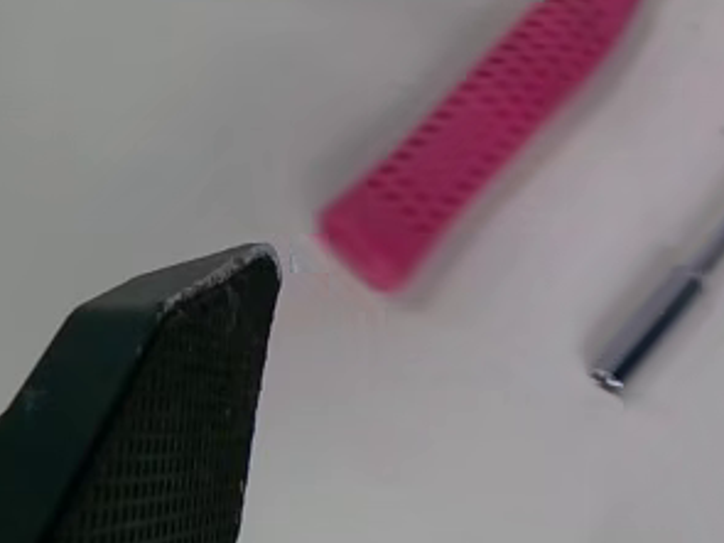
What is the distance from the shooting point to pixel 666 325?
0.206m

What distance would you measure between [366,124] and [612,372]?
3.08 inches

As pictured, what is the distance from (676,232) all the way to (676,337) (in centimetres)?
2.5

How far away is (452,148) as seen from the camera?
208mm

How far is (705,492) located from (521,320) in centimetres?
5.3

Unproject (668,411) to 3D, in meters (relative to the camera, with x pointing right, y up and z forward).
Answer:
(0.066, -0.031, 0.205)

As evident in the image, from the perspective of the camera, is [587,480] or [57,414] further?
[587,480]

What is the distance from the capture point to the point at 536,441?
0.203 m

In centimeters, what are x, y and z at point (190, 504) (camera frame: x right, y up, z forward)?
(-1.3, -1.8, 8.1)

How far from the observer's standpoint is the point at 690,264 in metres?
0.210

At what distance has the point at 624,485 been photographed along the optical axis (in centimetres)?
20.0

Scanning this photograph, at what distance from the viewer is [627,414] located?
0.671 feet

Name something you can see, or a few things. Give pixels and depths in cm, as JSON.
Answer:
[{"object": "pink-handled hammer", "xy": [550, 97], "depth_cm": 21.3}]

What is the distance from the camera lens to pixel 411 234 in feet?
0.664

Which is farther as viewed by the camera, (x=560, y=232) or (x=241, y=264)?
(x=560, y=232)

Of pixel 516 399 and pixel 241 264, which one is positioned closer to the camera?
pixel 241 264

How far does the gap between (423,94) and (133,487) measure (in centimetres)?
16.6

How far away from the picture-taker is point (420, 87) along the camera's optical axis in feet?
0.737
